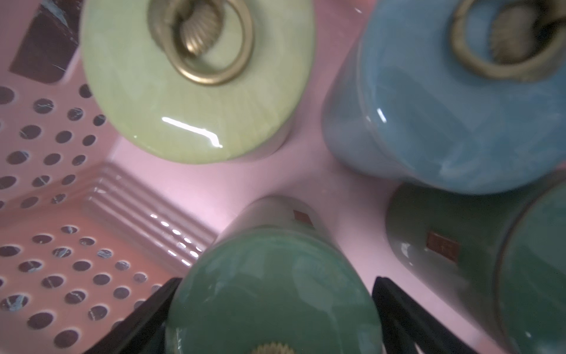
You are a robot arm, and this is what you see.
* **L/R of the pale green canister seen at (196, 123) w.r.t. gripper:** left
